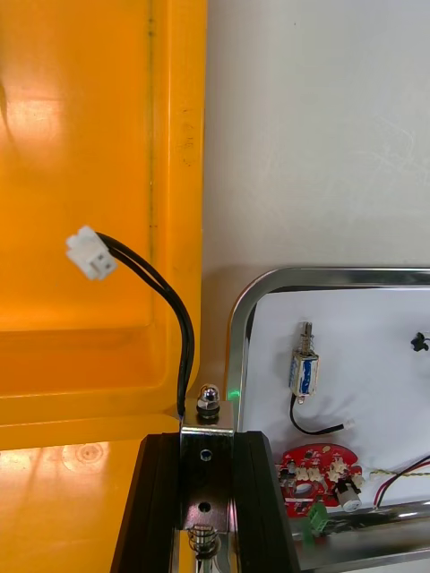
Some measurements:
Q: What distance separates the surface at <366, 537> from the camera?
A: I'd estimate 30.1 centimetres.
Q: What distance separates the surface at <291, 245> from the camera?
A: I'd estimate 23.9 centimetres.
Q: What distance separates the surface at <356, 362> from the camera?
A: I'd estimate 26.9 centimetres.
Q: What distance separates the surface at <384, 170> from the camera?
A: I'd estimate 23.8 centimetres.
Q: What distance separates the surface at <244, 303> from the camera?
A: I'd estimate 21.2 centimetres.
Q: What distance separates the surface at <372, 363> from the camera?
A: I'd estimate 27.2 centimetres.
